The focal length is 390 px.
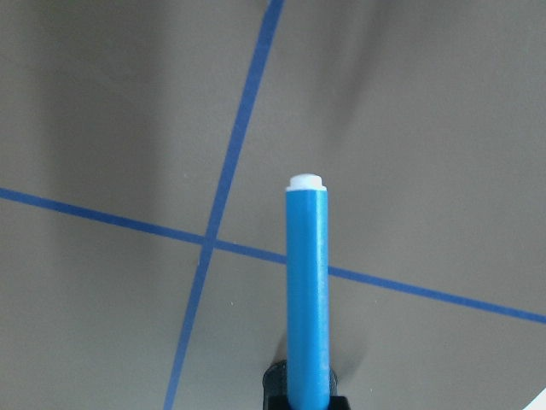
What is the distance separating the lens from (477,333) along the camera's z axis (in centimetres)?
40.1

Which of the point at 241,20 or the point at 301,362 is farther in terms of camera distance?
the point at 241,20

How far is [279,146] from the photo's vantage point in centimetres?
30.2

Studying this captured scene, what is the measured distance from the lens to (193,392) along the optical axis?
0.454 meters

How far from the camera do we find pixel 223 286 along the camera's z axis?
0.373m

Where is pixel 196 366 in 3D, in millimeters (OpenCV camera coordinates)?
(-84, 178, 431)

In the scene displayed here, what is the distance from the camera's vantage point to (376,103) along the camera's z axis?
284 mm

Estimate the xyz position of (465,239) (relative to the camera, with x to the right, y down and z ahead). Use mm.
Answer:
(167, 31, 342)

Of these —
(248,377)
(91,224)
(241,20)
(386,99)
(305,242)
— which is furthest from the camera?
(248,377)

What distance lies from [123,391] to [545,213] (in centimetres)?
47.0

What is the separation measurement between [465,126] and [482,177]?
0.157ft

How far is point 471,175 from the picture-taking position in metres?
0.311

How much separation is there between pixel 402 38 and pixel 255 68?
0.100m

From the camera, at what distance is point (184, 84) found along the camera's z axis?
0.279 m

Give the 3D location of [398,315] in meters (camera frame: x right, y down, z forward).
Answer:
(0.124, 0.111, 0.389)

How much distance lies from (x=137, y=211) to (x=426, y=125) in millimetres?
241

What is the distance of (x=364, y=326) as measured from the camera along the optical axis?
0.398 m

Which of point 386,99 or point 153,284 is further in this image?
point 153,284

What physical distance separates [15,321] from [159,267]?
17.4 centimetres

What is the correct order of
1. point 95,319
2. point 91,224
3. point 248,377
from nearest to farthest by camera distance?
point 91,224 → point 95,319 → point 248,377

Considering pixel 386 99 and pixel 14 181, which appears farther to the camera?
pixel 14 181

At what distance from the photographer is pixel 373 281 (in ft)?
1.207

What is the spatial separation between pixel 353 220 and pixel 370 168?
4.9cm
